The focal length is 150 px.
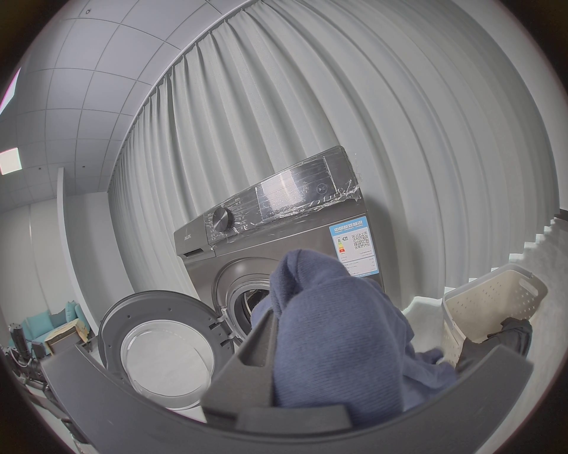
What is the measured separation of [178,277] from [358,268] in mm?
1763

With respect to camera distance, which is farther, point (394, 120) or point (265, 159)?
point (265, 159)

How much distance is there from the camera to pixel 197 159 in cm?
103.1

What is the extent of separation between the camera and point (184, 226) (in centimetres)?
45.0

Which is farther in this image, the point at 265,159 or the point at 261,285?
the point at 265,159

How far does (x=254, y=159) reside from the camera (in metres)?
0.858

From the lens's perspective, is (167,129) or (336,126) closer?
(336,126)

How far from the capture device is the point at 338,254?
0.271 meters

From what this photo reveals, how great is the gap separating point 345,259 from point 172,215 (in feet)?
4.867

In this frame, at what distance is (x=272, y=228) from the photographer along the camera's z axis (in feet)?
1.021

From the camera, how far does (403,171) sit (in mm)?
633

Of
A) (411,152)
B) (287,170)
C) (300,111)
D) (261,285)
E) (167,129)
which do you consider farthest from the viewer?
(167,129)

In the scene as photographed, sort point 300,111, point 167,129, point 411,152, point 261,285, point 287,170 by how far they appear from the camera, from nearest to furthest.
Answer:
1. point 287,170
2. point 261,285
3. point 411,152
4. point 300,111
5. point 167,129

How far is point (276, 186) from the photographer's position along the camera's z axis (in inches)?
11.59

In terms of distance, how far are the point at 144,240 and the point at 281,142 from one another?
87.11 inches

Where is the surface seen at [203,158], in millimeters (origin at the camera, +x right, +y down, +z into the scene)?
(-597, -506, 1006)

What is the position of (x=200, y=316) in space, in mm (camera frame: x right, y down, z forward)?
(-263, 282, 404)

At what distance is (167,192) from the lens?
3.965 feet

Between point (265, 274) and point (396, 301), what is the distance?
85.5cm

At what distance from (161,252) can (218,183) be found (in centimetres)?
120.2

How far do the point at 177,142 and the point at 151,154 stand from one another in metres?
0.569

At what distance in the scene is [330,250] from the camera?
0.276 meters

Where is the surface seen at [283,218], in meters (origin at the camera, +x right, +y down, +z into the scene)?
(-0.001, -0.016, 0.295)
